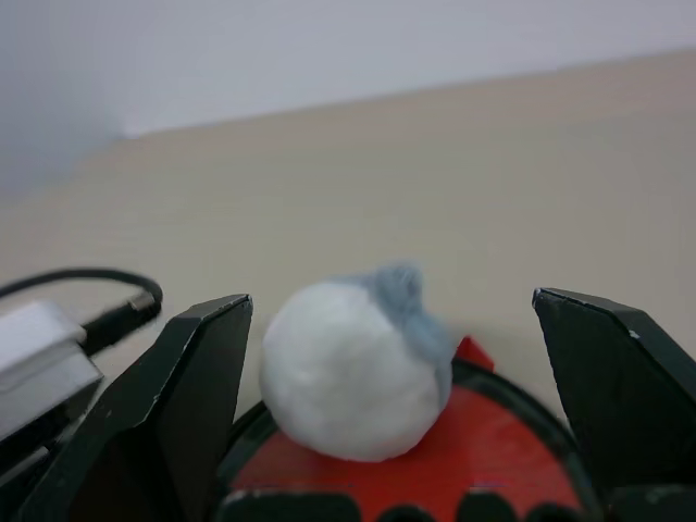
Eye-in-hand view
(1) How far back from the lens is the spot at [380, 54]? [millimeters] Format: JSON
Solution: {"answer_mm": 594}
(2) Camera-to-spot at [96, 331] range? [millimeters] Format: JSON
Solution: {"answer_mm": 121}
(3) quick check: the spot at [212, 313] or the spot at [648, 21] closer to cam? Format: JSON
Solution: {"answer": "spot at [212, 313]"}
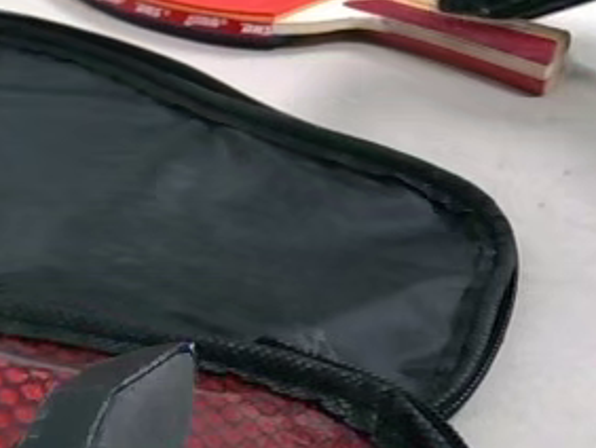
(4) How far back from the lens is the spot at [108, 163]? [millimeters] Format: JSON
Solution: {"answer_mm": 260}
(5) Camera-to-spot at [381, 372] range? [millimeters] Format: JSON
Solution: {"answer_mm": 185}
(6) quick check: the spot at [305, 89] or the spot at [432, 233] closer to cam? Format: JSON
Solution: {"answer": "spot at [432, 233]"}
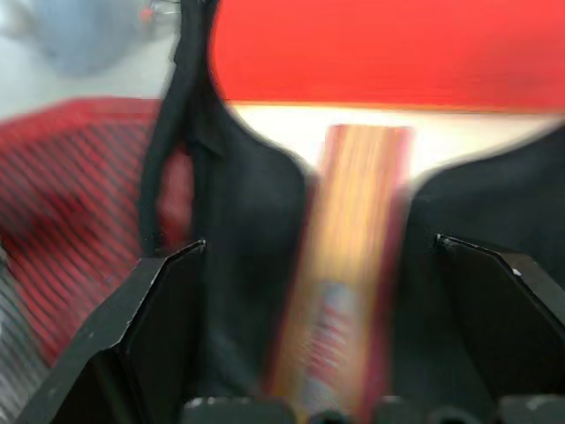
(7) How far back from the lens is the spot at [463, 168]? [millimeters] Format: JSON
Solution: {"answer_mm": 119}
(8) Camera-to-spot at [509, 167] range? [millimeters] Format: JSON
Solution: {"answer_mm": 118}
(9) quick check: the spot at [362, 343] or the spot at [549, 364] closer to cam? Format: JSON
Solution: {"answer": "spot at [549, 364]"}
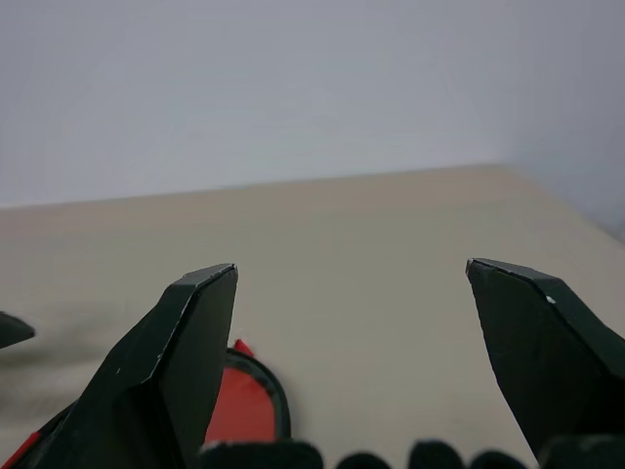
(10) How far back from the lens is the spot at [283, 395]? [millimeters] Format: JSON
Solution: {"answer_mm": 249}
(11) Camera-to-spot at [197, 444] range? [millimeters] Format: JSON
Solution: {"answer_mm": 71}
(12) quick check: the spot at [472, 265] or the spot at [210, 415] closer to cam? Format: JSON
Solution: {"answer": "spot at [210, 415]"}
